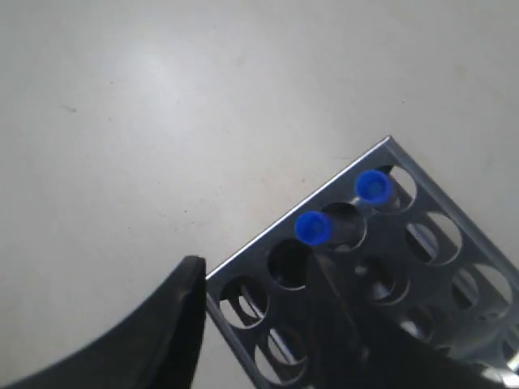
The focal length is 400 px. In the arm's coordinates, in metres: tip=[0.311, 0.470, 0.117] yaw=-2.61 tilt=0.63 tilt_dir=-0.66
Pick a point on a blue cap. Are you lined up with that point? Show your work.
Blue cap: pixel (312, 224)
Where the gripper would land if lowered straight down: (285, 280)
Offset right in the picture: about 0.015 m
Offset up in the picture: about 0.019 m
Picture right, in the arm's axes = (cos(yaw), sin(yaw)) = (cos(-2.61), sin(-2.61)) = (-0.862, -0.507)
Picture up, in the arm's axes = (-sin(yaw), cos(yaw)) = (0.507, -0.862)
Move = offset right * picture right + offset up * picture up = 0.015 * (-0.862, -0.507) + 0.019 * (0.507, -0.862) = (-0.003, -0.024) m
Goal = tip + move = (0.311, 0.470) + (-0.003, -0.024) = (0.308, 0.446) m
Length of the move = sqrt((-0.003)^2 + (-0.024)^2) = 0.024 m
Lined up (within 0.02 m)? 0.024 >= 0.02, so no
